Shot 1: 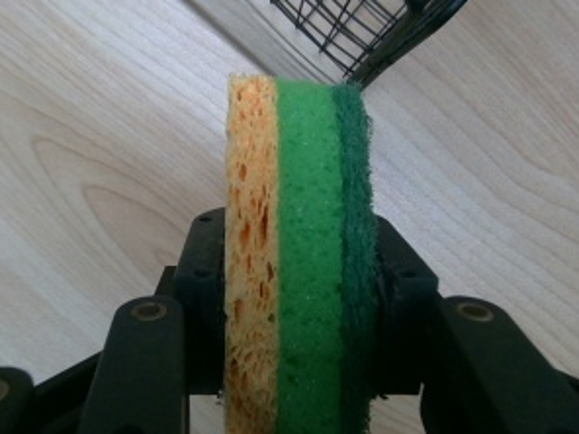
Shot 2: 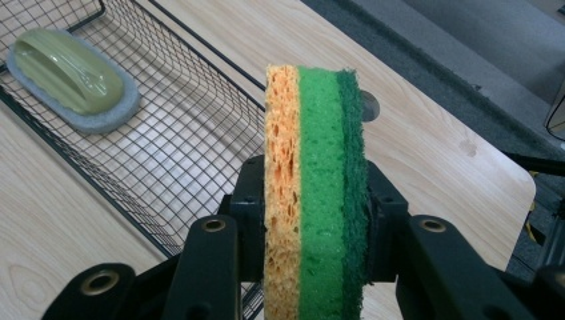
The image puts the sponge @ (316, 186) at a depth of 74 mm.
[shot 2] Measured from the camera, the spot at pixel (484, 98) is 1231 mm away.
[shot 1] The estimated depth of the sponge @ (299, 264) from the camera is 73 mm.
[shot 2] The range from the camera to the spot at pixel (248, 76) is 338 mm.
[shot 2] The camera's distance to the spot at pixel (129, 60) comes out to 351 mm.
